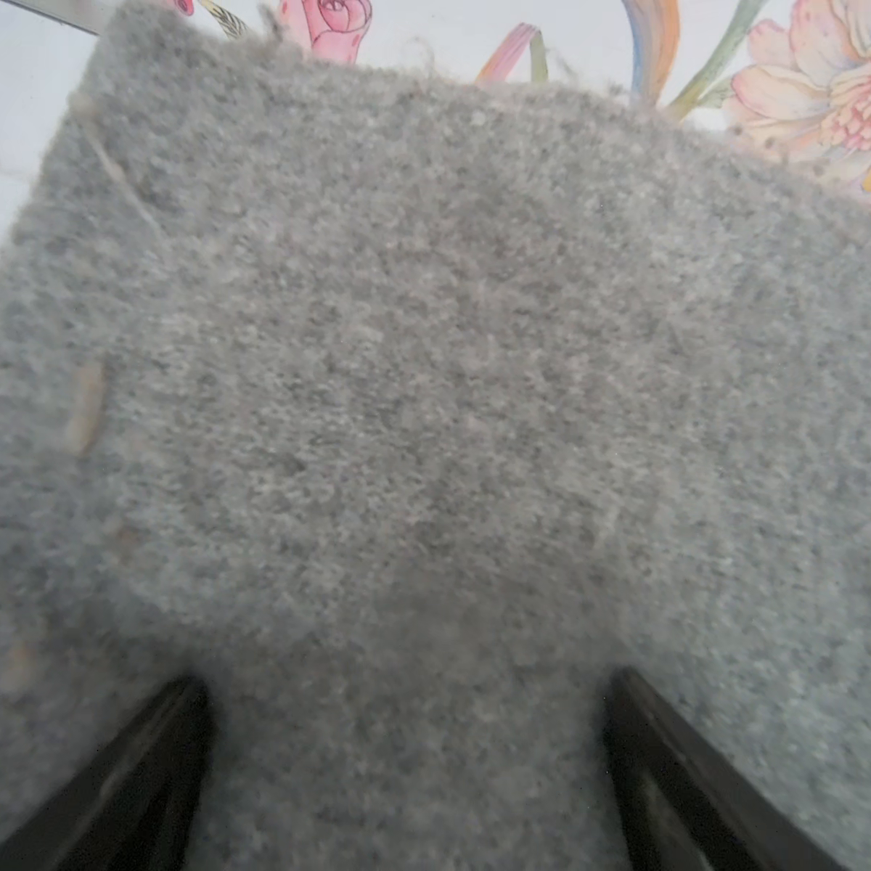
> For a straight-on approach to the grey folded blanket at pixel [435, 378], what lateral and vertical repositioning does the gripper need first?
(a) 0.2 in to the right, then 1.9 in up
(b) 0.2 in to the right, then 1.9 in down
a
> I need the approach-axis distance from the fingertips to the grey folded blanket at pixel [435, 378].
(a) 1.5 in
(b) 0.4 in
(c) 0.8 in
(d) 2.8 in
a
